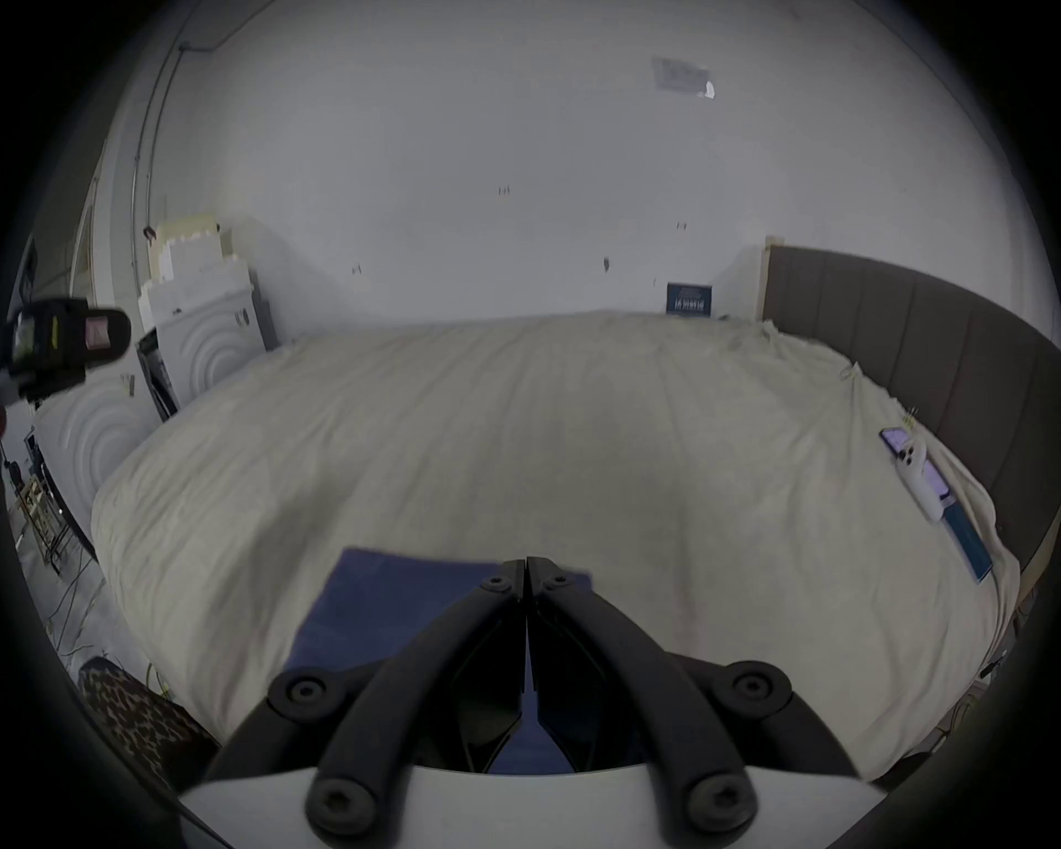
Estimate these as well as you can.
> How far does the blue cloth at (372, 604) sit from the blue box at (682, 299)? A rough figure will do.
~121 centimeters
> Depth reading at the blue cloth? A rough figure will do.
Roughly 20 centimeters.
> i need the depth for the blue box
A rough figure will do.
It's about 100 centimeters away.
